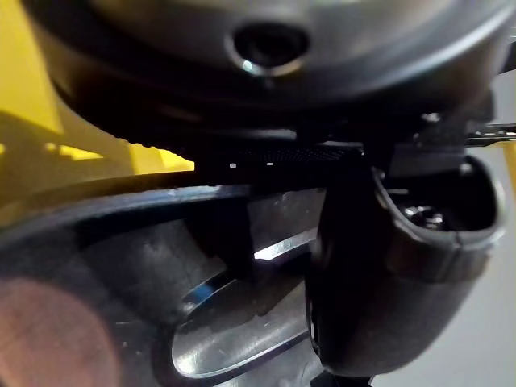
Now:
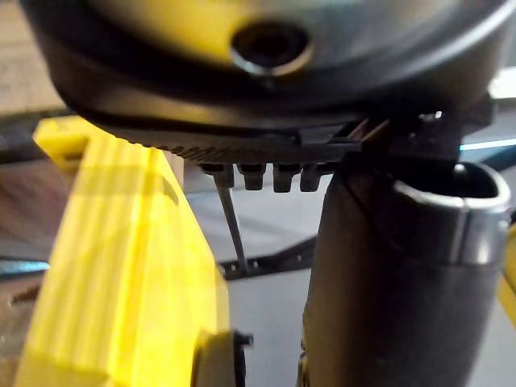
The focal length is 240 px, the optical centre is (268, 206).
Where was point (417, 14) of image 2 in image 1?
on the gripper
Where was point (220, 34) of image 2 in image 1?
moved
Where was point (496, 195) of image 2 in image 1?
on the gripper
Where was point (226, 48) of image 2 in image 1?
moved
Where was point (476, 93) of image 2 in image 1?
on the gripper
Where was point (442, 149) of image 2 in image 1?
on the gripper
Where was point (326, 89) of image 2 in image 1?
on the gripper
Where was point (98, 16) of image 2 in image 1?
on the gripper
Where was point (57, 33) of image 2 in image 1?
on the gripper
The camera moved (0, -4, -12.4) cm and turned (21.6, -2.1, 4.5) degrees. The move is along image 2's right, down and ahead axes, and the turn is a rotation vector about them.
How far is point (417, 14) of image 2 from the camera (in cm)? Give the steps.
In image 1: it moves with the camera, so can't triangulate
Depth ≈ 3.9 cm
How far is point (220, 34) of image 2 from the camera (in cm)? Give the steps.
In image 1: it moved, so can't triangulate
Depth ≈ 4.3 cm
